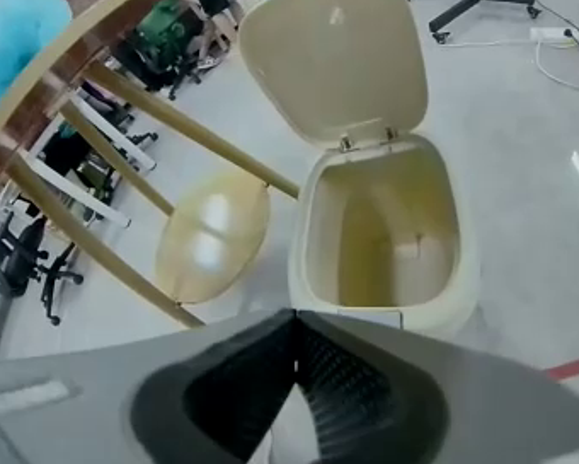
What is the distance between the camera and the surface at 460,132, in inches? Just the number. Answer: 27.3
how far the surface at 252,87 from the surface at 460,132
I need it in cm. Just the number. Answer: 138.1
